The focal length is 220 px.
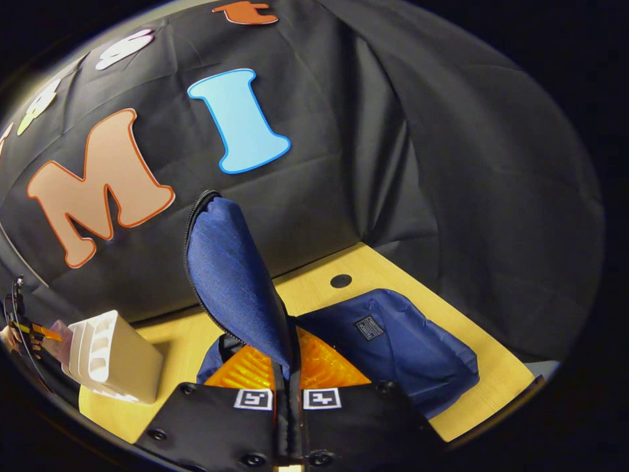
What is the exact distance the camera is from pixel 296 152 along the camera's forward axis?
402 millimetres

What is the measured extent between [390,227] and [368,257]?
15.5 centimetres

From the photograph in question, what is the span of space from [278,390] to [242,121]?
16.97 inches

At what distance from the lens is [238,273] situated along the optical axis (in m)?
0.083

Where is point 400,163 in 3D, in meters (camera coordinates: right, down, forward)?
(0.249, -0.232, 0.534)

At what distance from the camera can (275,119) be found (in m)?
0.353

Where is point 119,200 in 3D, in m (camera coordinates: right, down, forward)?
(-0.378, -0.085, 0.276)

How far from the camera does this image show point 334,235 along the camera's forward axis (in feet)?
1.800

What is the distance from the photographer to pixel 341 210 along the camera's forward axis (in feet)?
1.707

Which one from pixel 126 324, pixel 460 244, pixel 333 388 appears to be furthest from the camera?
pixel 460 244

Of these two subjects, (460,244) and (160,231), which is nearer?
(160,231)

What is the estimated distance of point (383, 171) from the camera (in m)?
0.525

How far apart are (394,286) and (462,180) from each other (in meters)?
0.373

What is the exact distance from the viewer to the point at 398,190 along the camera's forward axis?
0.579m

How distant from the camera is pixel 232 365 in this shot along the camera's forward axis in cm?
7.5

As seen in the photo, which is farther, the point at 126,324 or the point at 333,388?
the point at 126,324

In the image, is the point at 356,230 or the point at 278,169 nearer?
the point at 278,169

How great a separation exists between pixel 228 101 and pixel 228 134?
8.0 cm

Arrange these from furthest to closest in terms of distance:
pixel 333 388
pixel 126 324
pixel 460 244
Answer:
pixel 460 244 → pixel 126 324 → pixel 333 388

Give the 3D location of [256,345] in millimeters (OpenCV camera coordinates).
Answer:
(-24, 54, 77)

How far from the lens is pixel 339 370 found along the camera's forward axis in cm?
7.6

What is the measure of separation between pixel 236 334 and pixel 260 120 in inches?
16.01

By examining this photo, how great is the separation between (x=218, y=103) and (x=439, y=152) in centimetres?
54.9
